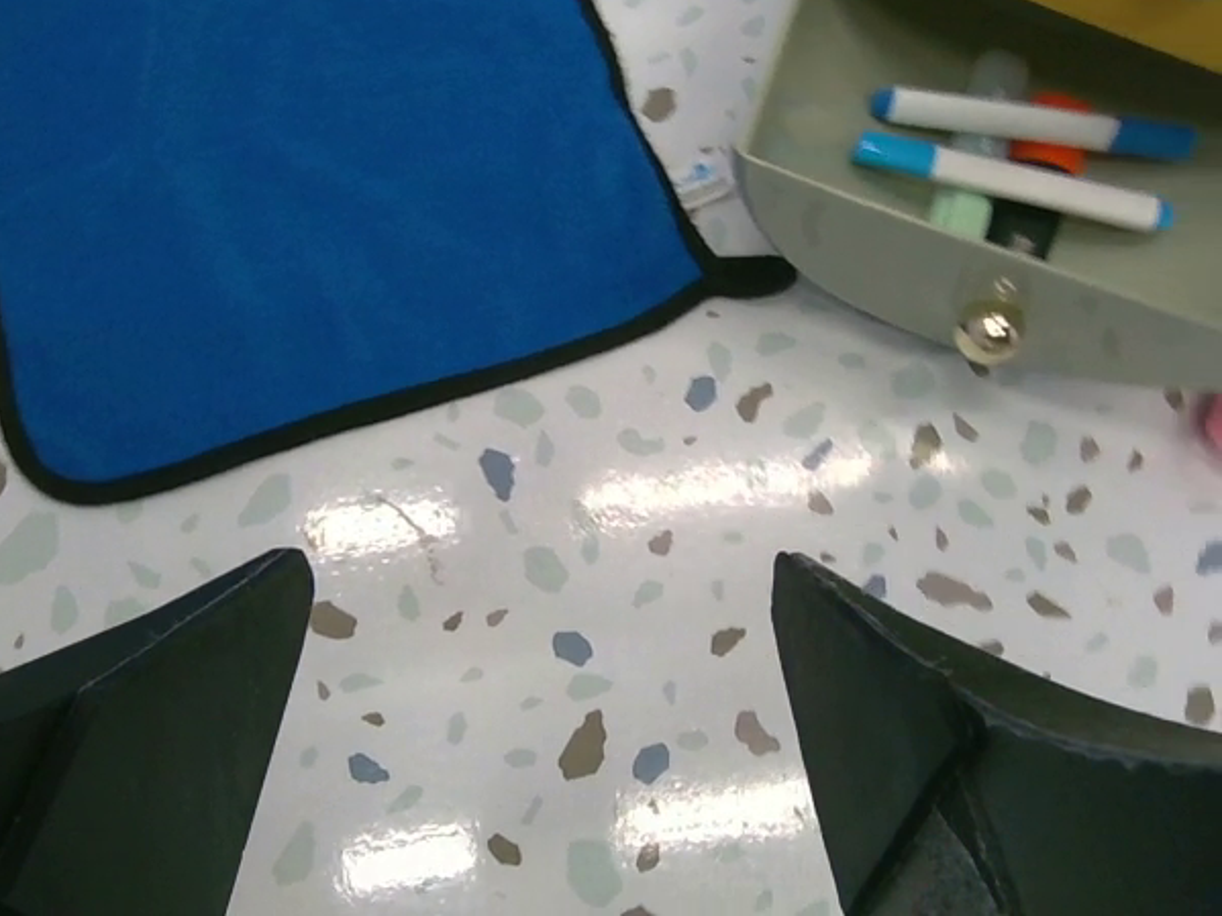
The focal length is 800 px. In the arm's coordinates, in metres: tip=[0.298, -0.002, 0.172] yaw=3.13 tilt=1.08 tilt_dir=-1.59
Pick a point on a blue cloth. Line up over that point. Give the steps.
Blue cloth: pixel (294, 186)
Where the gripper would land: (543, 595)
Error right in the picture ≈ -0.107 m
Error up in the picture ≈ 0.167 m
Picture right, in the arm's axes = (cos(yaw), sin(yaw)) = (cos(3.13), sin(3.13)) = (-1.000, 0.012)
Picture up, in the arm's axes = (-sin(yaw), cos(yaw)) = (-0.012, -1.000)
Move = error right × picture right + error up × picture up = -0.107 × (-1.000, 0.012) + 0.167 × (-0.012, -1.000) = (0.105, -0.168) m
Goal = tip + move = (0.298, -0.002) + (0.105, -0.168) = (0.403, -0.170) m
Distance to move = √(0.105² + (-0.168)²) = 0.198 m
Lined up before moving (within 0.02 m)? 0.198 ≥ 0.02, so no
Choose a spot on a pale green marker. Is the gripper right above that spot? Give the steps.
Pale green marker: pixel (1006, 80)
Where the gripper would land: (543, 595)
Error right in the picture ≈ 0.190 m
Error up in the picture ≈ 0.209 m
Picture right, in the arm's axes = (cos(yaw), sin(yaw)) = (cos(3.13), sin(3.13)) = (-1.000, 0.012)
Picture up, in the arm's axes = (-sin(yaw), cos(yaw)) = (-0.012, -1.000)
Move = error right × picture right + error up × picture up = 0.190 × (-1.000, 0.012) + 0.209 × (-0.012, -1.000) = (-0.193, -0.207) m
Goal = tip + move = (0.298, -0.002) + (-0.193, -0.207) = (0.105, -0.209) m
Distance to move = √((-0.193)² + (-0.207)²) = 0.283 m
Lined up (within 0.02 m)? 0.283 ≥ 0.02, so no
